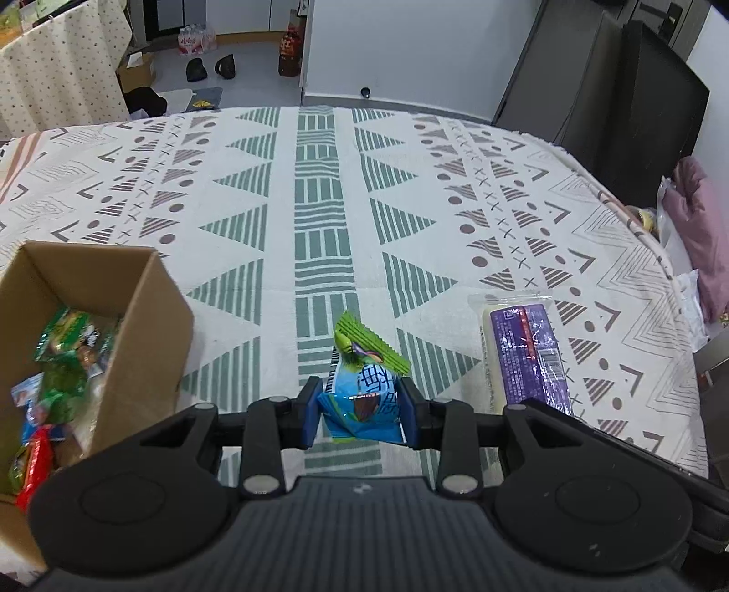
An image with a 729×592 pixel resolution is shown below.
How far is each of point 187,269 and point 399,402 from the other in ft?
0.812

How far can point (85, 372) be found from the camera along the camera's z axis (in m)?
0.177

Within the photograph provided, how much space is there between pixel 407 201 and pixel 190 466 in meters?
0.364

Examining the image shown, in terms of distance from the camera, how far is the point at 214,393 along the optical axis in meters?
0.232

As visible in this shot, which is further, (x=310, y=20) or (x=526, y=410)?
(x=310, y=20)

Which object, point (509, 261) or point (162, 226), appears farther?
point (509, 261)

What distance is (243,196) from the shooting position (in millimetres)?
353

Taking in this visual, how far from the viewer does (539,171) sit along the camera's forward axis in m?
0.453

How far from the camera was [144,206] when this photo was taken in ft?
1.080

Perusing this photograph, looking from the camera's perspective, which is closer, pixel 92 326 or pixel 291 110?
pixel 92 326

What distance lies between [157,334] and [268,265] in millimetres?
142

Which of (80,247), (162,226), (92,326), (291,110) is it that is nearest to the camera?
(80,247)

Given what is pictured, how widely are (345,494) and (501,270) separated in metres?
0.334

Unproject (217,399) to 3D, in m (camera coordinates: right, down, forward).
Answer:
(-0.107, 0.071, 0.230)

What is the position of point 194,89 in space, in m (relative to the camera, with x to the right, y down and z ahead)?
(-0.876, -1.129, 1.365)

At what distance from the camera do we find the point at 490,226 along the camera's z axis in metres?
0.380

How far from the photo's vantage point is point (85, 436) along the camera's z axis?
0.518ft

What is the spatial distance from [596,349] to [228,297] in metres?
0.376

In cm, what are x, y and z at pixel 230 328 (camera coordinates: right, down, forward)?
(-10.7, 2.0, 26.4)

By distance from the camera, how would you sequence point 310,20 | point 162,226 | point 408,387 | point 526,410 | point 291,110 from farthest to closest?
point 310,20
point 291,110
point 162,226
point 408,387
point 526,410

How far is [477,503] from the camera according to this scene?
0.055 metres

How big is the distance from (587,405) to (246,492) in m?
0.326

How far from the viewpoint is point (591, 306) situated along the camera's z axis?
333 mm
